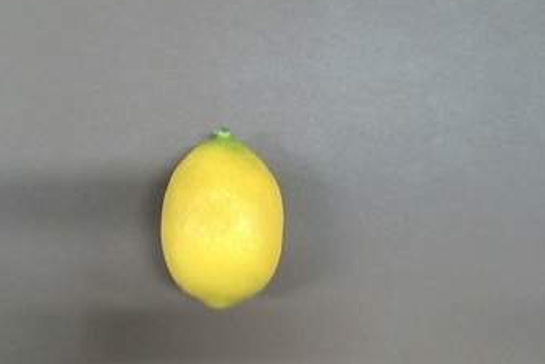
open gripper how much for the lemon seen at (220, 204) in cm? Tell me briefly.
The lemon seen at (220, 204): about 7.2 centimetres.
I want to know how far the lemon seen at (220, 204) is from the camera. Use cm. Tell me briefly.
Maybe 30.4 centimetres.
